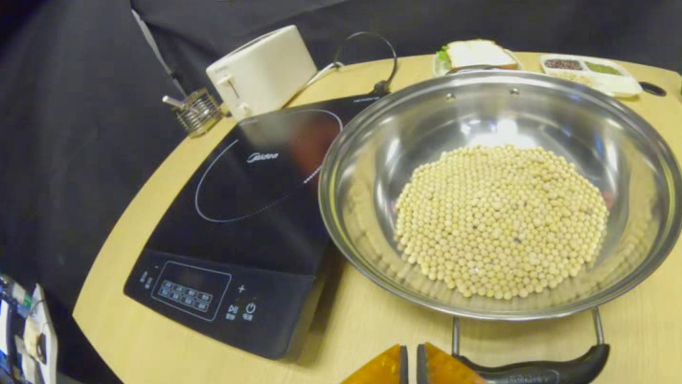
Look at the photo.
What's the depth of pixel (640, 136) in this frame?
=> 16.6 centimeters.
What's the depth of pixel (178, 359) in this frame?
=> 25.3 centimeters.
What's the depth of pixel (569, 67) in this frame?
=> 38.9 centimeters.
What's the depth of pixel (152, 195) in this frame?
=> 57.5 centimeters.
